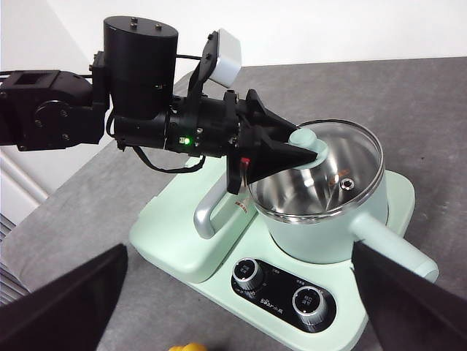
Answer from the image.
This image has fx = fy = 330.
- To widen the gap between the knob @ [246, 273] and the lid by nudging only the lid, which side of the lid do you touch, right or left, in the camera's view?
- Left.
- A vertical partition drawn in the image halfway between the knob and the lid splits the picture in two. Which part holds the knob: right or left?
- Left.
